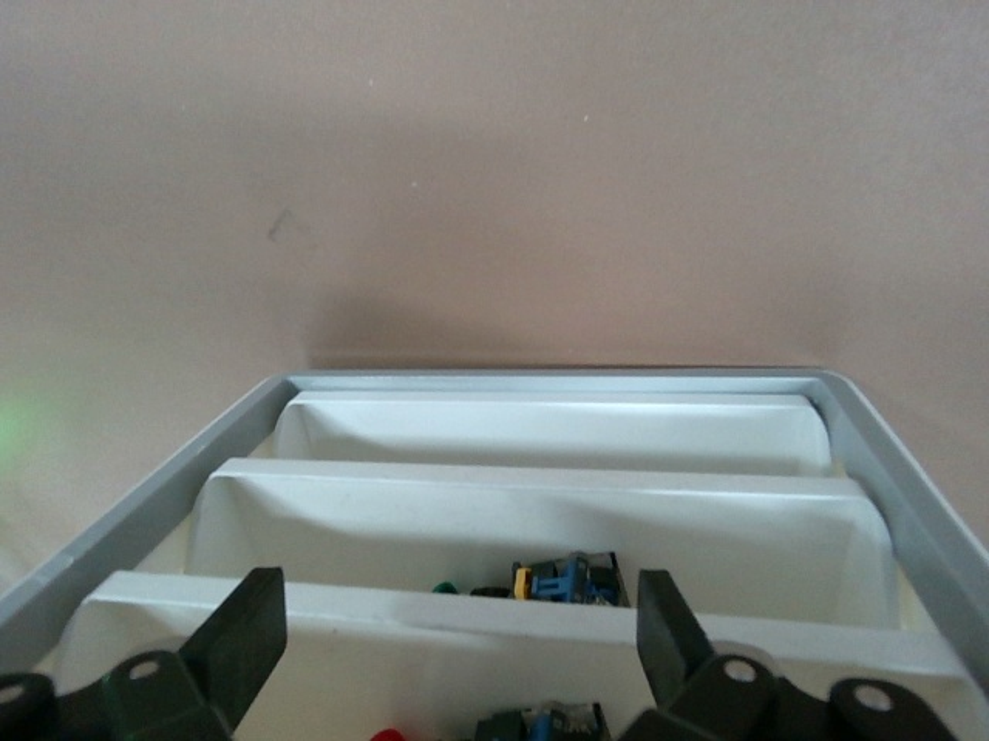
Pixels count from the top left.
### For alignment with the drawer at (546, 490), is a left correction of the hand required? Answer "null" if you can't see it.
Nope.

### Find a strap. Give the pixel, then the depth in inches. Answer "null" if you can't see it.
null

